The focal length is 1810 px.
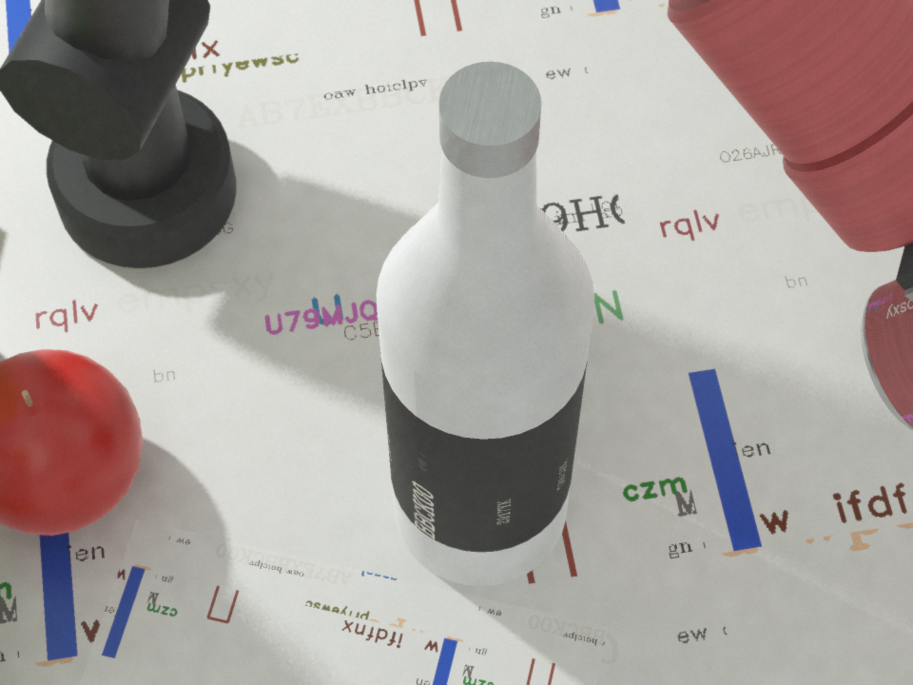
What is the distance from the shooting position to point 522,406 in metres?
0.626

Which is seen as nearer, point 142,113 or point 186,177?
point 142,113

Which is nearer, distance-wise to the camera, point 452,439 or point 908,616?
point 452,439

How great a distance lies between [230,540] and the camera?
0.786m

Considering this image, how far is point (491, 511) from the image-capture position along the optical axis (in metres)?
0.703

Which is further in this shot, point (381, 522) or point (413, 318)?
point (381, 522)

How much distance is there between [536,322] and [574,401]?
0.070 meters

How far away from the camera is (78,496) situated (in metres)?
0.741

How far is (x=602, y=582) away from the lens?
2.549 feet

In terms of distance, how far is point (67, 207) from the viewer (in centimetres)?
82.7

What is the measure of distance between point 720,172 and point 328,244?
0.193 m

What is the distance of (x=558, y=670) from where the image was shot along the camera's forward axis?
0.759 m

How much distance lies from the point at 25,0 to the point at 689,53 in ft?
1.112

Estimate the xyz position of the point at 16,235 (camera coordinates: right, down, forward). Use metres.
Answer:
(-0.209, -0.051, 0.859)

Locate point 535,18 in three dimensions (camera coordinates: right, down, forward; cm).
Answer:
(4.0, -16.4, 91.9)

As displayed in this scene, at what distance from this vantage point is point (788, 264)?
2.791 ft

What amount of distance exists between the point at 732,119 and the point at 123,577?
36.7 cm
